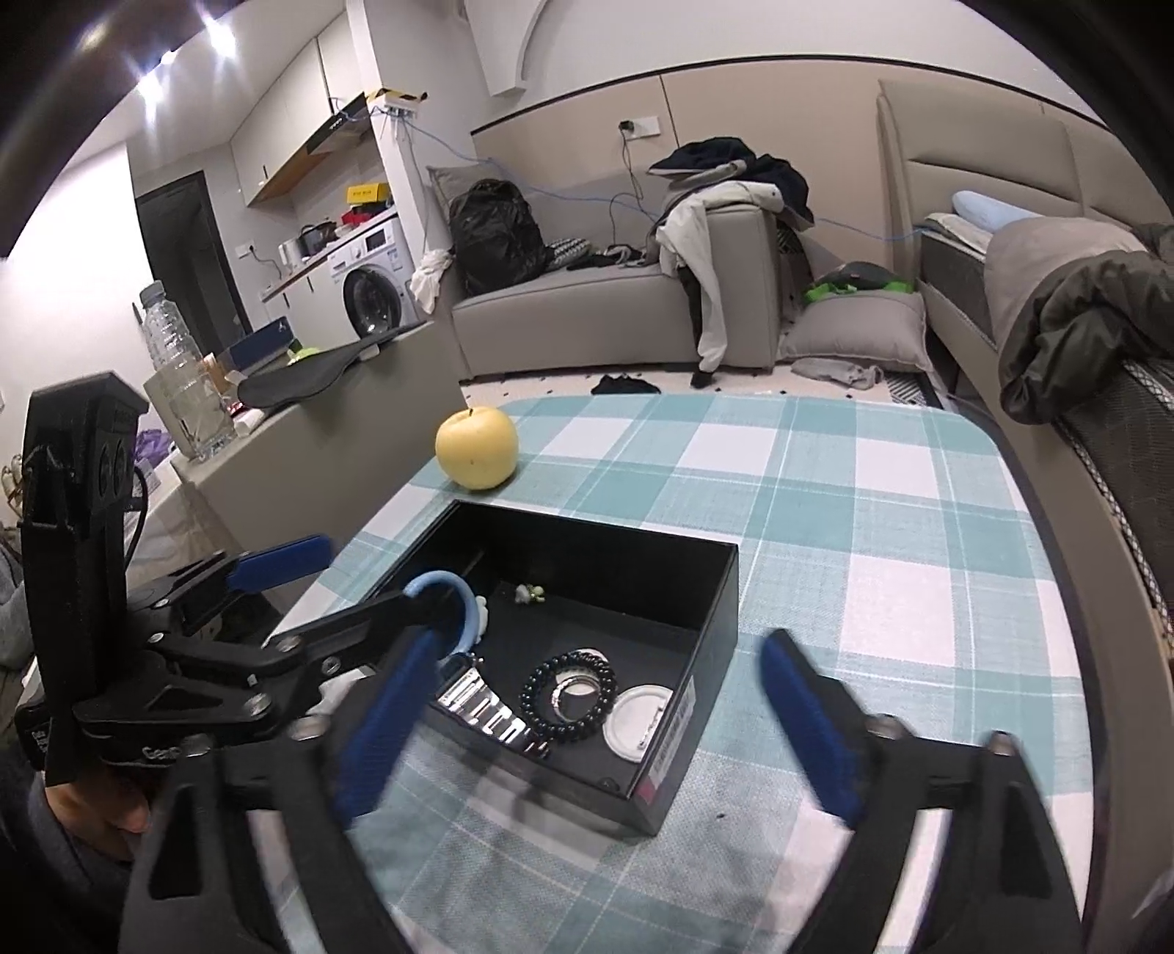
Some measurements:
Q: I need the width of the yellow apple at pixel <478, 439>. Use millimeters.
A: 74mm
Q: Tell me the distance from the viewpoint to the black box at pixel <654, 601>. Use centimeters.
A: Somewhere near 24.2cm.
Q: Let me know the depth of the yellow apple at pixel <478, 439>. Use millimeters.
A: Depth: 370mm.
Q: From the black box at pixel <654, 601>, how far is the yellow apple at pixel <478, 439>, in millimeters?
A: Around 214mm, point to point.
